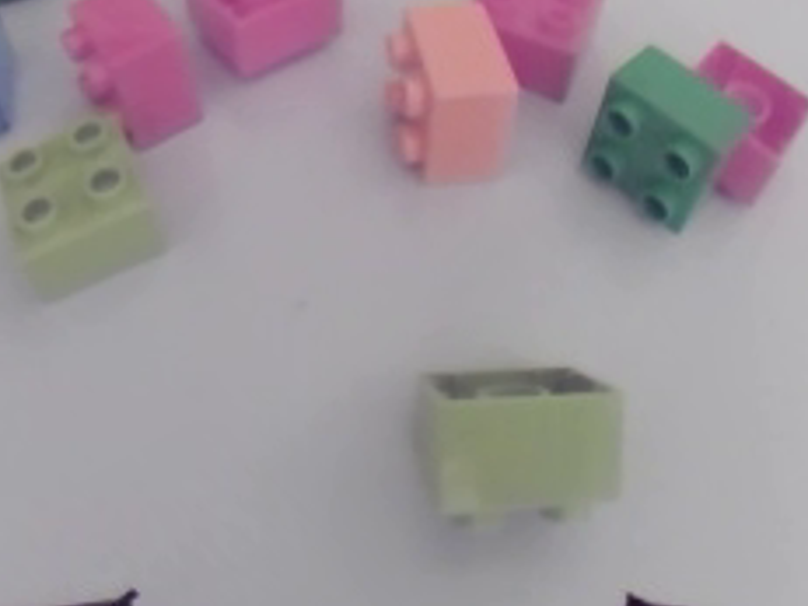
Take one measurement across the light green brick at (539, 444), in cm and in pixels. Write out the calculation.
Physical size ≈ 3.2 cm
Edges: (424, 444), (620, 444)
Size in pixels = 620 - 424 = 196 px
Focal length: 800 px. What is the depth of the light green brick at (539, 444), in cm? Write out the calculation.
Distance from the camera = focal length * physical size / size in pixels = 800 * 3.2 / 196 = 13.1 cm
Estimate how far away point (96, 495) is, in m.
0.154
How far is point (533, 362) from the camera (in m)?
0.168
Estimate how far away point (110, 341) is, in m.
0.167
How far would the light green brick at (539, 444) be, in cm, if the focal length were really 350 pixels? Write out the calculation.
Distance from the camera = focal length * physical size / size in pixels = 350 * 3.2 / 196 = 5.7 cm
